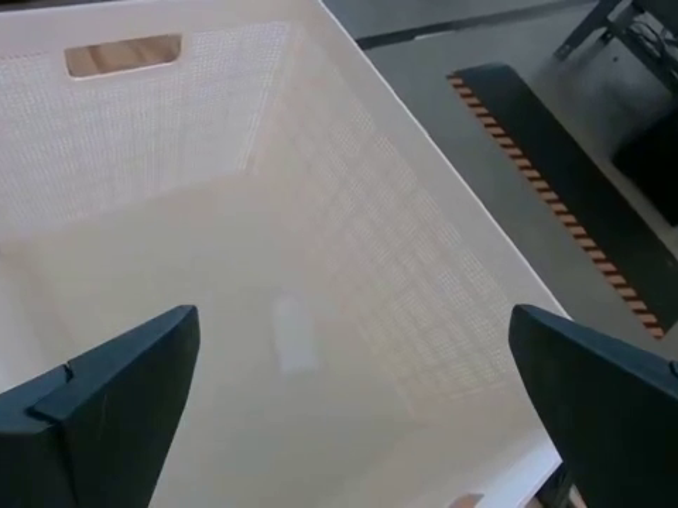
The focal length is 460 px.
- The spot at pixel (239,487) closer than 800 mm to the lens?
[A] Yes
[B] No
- A
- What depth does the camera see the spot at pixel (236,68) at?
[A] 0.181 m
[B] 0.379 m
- B
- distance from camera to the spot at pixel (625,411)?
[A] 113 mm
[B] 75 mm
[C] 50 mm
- B
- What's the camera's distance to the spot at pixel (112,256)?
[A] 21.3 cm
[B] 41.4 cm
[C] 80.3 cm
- B
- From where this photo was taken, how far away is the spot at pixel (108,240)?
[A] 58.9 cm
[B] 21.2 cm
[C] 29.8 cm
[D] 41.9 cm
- D
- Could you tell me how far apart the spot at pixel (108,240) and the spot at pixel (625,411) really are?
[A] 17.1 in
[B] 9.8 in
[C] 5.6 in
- A
